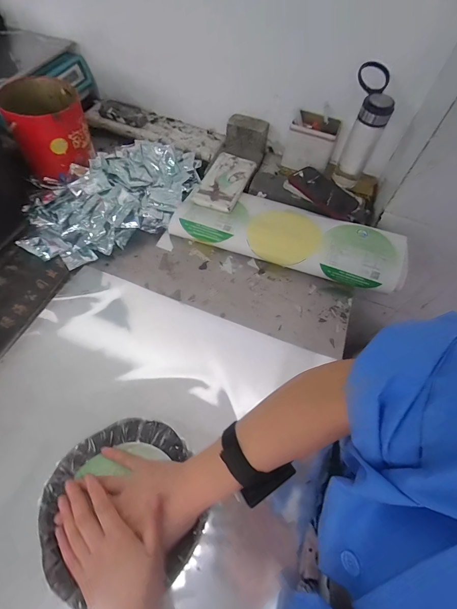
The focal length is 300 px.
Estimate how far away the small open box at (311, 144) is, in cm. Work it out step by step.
Opposite edges: (310, 111), (293, 171)
Real size ≈ 16.0 cm
Apparent size = sqrt((310 - 293)^2 + (171 - 111)^2) = 62 px
Depth = focal length * real size / apparent size = 300 * 16.0 / 62 = 77.4 cm
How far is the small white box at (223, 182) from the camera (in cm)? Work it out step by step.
Opposite edges: (239, 157), (208, 208)
Real size ≈ 14.7 cm
Apparent size = sqrt((239 - 208)^2 + (208 - 157)^2) = 60 px
Depth = focal length * real size / apparent size = 300 * 14.7 / 60 = 73.5 cm
